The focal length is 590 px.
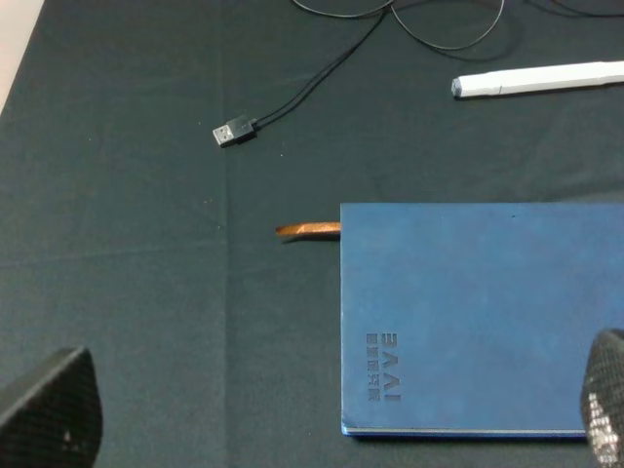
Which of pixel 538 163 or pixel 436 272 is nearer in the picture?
pixel 436 272

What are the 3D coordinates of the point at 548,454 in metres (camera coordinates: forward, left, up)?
(0.329, -0.127, -0.120)

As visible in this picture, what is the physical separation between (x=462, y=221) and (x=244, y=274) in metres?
0.152

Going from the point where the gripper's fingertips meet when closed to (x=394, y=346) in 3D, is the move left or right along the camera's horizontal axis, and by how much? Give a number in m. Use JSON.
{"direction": "right", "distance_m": 0.043}

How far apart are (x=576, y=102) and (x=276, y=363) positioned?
0.316 metres

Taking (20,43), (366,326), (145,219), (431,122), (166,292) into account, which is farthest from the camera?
(20,43)

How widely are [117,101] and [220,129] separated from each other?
9.8 centimetres

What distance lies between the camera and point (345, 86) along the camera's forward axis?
49.5 cm

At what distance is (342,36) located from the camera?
0.527m

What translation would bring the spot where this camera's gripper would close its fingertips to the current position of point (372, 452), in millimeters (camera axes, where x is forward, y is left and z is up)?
(208, -28, -90)

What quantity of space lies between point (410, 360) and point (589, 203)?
0.181 meters

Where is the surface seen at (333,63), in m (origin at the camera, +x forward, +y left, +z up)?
(0.509, -0.015, 0.148)

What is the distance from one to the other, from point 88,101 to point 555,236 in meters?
0.377

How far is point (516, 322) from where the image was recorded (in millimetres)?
360

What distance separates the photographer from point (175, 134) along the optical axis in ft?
1.547

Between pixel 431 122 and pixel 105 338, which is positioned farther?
pixel 431 122

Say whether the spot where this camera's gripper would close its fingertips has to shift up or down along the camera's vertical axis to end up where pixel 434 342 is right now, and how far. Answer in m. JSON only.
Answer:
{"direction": "down", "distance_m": 0.033}

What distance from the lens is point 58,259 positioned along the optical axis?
41.0 centimetres

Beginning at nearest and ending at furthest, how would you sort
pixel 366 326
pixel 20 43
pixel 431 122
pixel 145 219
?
1. pixel 366 326
2. pixel 145 219
3. pixel 431 122
4. pixel 20 43

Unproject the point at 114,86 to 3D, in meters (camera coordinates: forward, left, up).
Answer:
(0.502, 0.170, 0.127)

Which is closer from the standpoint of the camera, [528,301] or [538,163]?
[528,301]

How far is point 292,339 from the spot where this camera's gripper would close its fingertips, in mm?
251

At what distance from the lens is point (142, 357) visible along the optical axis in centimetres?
36.8

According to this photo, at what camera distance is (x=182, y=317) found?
0.383 meters

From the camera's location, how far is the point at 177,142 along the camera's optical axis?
1.530 ft

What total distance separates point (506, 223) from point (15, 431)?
35.3 cm

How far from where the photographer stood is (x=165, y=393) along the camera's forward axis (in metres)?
0.355
